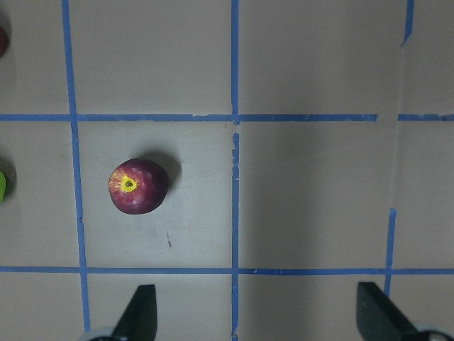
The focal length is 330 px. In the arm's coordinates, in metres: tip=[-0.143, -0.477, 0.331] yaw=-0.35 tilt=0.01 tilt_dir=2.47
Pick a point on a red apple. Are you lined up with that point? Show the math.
Red apple: at (139, 181)
Where the gripper would land: (240, 184)
Error right in the image ≈ -0.131 m
Error up in the image ≈ 0.017 m
Image right, in the arm's axes = (cos(yaw), sin(yaw)) = (cos(-0.35), sin(-0.35)) = (0.939, -0.343)
Image up, in the arm's axes = (-sin(yaw), cos(yaw)) = (0.343, 0.939)
Move = error right × image right + error up × image up = -0.131 × (0.939, -0.343) + 0.017 × (0.343, 0.939) = (-0.117, 0.061) m
Target = tip + move = (-0.143, -0.477) + (-0.117, 0.061) = (-0.260, -0.416) m
Length of the move = √((-0.117)² + 0.061²) = 0.132 m
Lined up (within 0.02 m)? 0.132 ≥ 0.02, so no
